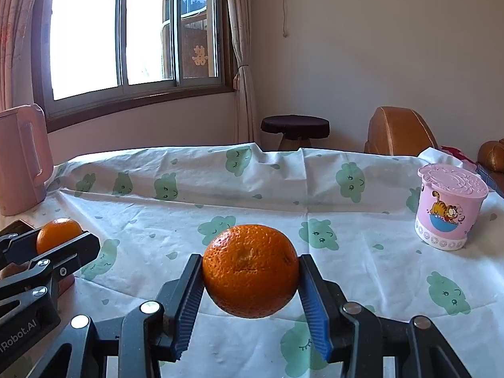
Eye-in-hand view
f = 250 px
[request] If I stand where the camera is, which way do I move my hand to go from the pink cartoon mug to the pebbled orange at [251, 263], right or left?
[A] left [B] right
[reply] A
[request] If the pink cartoon mug is the target, which direction of camera turn would correct the aim, left or right?
[A] left [B] right
[reply] B
[request] If this image loads line by line from the top down, which of the pink cartoon mug or the pebbled orange at [251, 263] appears on screen first?
[A] the pink cartoon mug [B] the pebbled orange
[reply] A
[request] To focus on the pebbled orange at [251, 263] instead of the pink cartoon mug, should a photographer set the lens nearer or farther?
[A] farther [B] nearer
[reply] B
